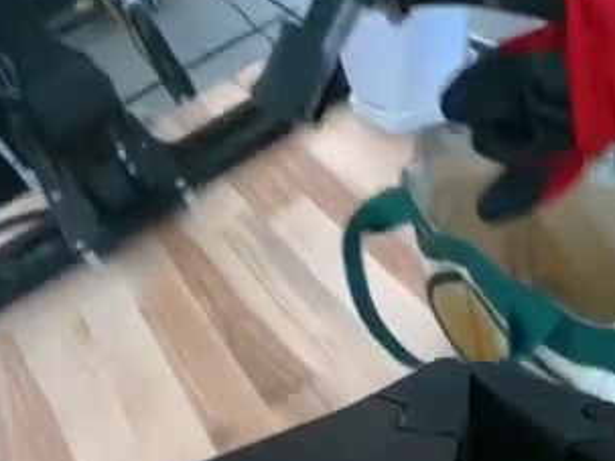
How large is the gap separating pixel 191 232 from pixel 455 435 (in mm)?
588

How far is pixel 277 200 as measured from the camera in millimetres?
626

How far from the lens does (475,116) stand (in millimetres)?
265

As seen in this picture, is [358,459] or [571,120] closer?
[358,459]

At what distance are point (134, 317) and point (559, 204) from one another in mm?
367

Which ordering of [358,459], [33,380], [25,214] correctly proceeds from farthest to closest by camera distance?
[25,214]
[33,380]
[358,459]

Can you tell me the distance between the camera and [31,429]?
522 millimetres

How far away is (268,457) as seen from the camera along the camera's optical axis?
51 mm

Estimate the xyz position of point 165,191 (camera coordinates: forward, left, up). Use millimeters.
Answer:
(663, 132, 35)

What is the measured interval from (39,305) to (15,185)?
0.388 meters

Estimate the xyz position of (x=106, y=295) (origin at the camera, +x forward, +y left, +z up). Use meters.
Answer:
(0.609, 0.173, -0.059)

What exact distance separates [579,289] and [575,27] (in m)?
0.188

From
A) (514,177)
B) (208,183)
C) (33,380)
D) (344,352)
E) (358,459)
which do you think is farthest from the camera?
(208,183)

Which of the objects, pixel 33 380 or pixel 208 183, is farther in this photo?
pixel 208 183

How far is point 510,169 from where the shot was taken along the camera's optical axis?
0.281m

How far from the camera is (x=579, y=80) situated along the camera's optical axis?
0.770ft

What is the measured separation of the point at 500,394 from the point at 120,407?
1.546ft

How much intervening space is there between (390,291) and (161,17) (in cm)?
331.2

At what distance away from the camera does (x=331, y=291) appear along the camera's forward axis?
515 millimetres

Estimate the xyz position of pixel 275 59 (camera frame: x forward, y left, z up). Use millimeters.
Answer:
(249, 11, 61)

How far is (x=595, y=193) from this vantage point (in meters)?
0.340

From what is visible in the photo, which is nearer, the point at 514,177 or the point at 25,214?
the point at 514,177

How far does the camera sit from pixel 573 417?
0.209ft
